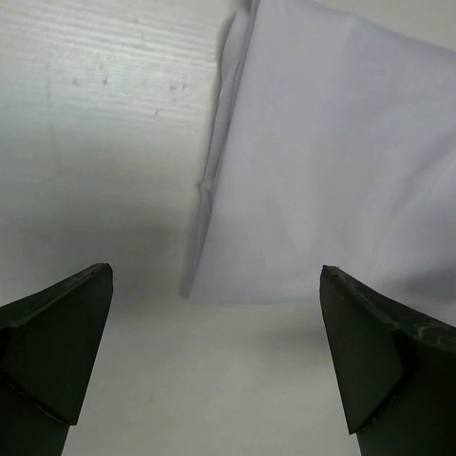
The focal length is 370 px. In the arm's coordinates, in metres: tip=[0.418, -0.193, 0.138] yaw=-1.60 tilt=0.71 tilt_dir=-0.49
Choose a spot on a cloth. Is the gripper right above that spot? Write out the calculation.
Cloth: at (353, 125)
Where the gripper would land: (158, 212)
Gap right in the image: about 0.153 m
Gap up in the image: about 0.059 m
Image right, in the arm's axes = (cos(yaw), sin(yaw)) = (cos(-1.60), sin(-1.60)) = (-0.029, -1.000)
Image up, in the arm's axes = (-sin(yaw), cos(yaw)) = (1.000, -0.029)
Move = gap right * image right + gap up * image up = 0.153 * (-0.029, -1.000) + 0.059 * (1.000, -0.029) = (0.055, -0.155) m
Goal = tip + move = (0.418, -0.193) + (0.055, -0.155) = (0.473, -0.348) m
Distance to move = sqrt(0.055^2 + (-0.155)^2) = 0.164 m
Lined up (within 0.02 m)? 0.164 >= 0.02, so no
